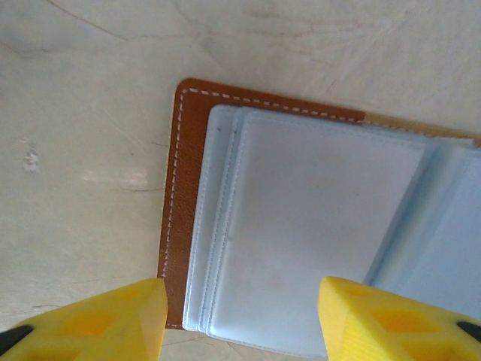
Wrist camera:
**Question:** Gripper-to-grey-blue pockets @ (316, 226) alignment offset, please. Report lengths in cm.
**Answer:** right by 2.7 cm, up by 1.2 cm

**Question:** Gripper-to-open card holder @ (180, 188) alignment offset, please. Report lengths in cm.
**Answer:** left by 2.1 cm, up by 2.4 cm

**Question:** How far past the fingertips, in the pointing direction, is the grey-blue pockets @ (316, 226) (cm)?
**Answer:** 2.0 cm

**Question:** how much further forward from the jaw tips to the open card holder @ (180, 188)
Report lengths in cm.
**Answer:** 2.5 cm

